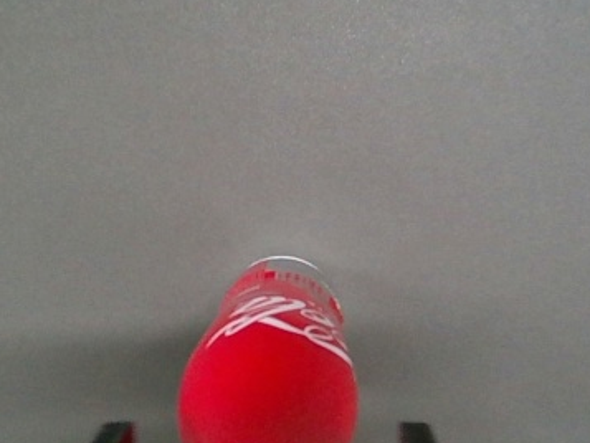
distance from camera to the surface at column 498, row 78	28 cm.
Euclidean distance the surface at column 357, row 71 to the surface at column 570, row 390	18 cm.
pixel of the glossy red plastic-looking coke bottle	column 268, row 392
